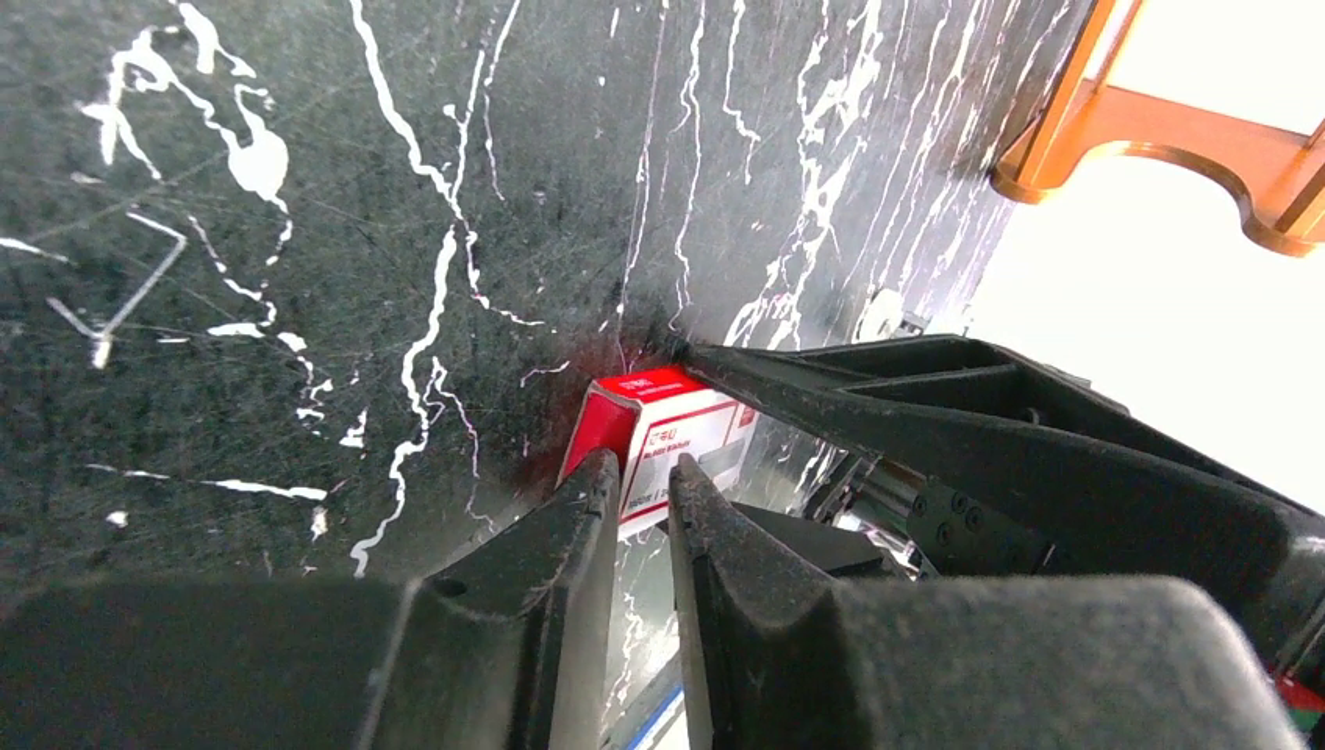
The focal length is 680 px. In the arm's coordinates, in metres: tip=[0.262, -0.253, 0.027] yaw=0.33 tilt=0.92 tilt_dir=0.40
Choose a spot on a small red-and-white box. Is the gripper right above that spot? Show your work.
Small red-and-white box: at (655, 414)
Going straight down, the gripper lands at: (589, 430)
Error right in the image ≈ 0.008 m
Error up in the image ≈ 0.007 m
Image right, in the arm's axes = (cos(yaw), sin(yaw)) = (cos(0.33), sin(0.33)) = (0.946, 0.324)
Image up, in the arm's axes = (-sin(yaw), cos(yaw)) = (-0.324, 0.946)
Move = error right * image right + error up * image up = 0.008 * (0.946, 0.324) + 0.007 * (-0.324, 0.946) = (0.005, 0.009) m
Target = tip + move = (0.262, -0.253) + (0.005, 0.009) = (0.267, -0.244) m
Distance to move = sqrt(0.005^2 + 0.009^2) = 0.010 m
Lined up (within 0.02 m)? 0.010 < 0.02, so yes
